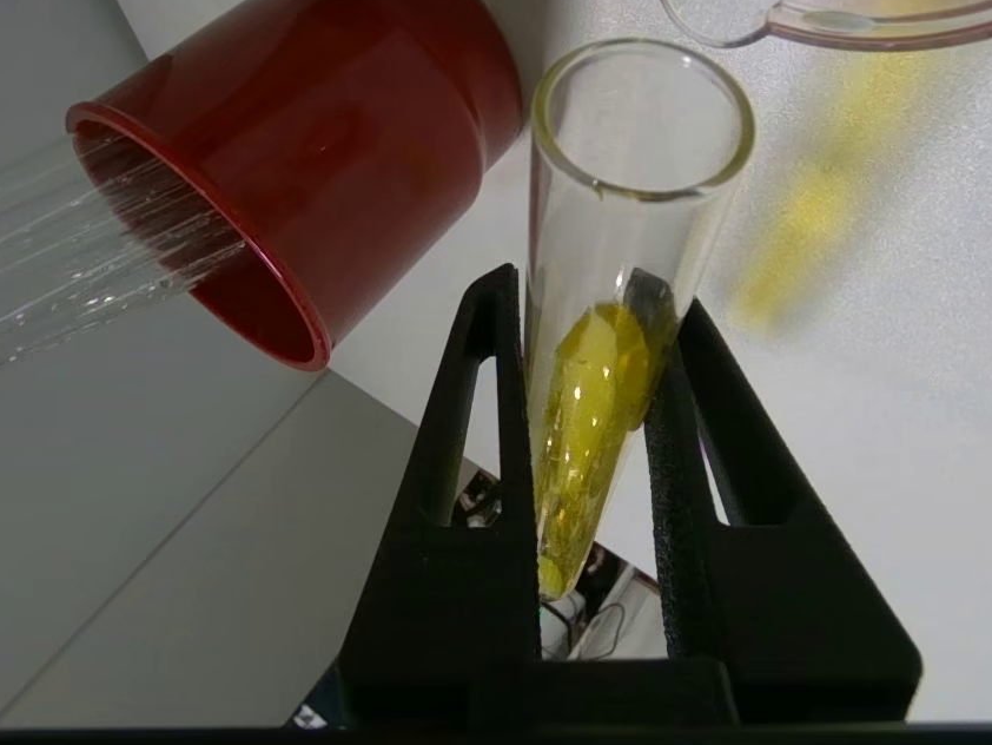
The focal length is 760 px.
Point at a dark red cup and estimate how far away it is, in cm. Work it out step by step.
Location: (326, 110)
Endpoints: (226, 14), (423, 252)
Apparent size = √((423 - 226)² + (252 - 14)²) = 309 px
True size ≈ 7.2 cm
Distance = focal length · true size / apparent size = 760 · 7.2 / 309 = 17.7 cm
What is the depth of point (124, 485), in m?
0.469
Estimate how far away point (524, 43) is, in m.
0.200
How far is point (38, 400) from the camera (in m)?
0.393
